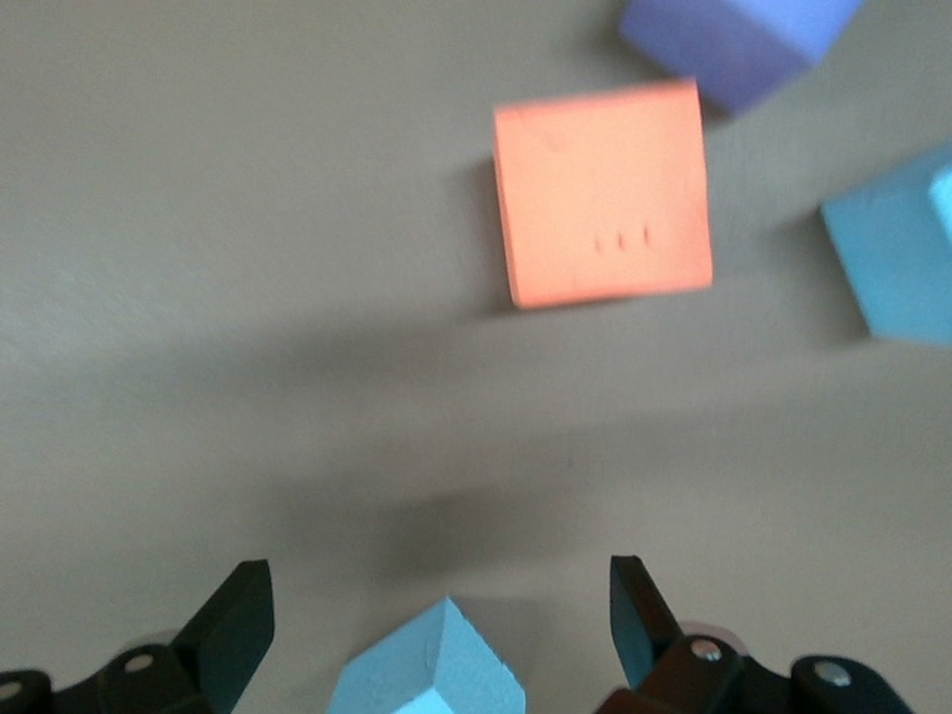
Input: how far is the blue cube seen at [741, 48] off the gripper centerline, left or right?
1) left: 9.4 centimeters
2) right: 9.4 centimeters
Output: 2
Input: How far from the tips of my gripper is the orange block seen at [600, 171]?
1) 12.6 centimeters
2) 19.5 centimeters
3) 30.1 centimeters
Output: 1
Input: which way to nudge the arm for the light blue block seen at [890, 226], left or right
1) right
2) left
Output: 1
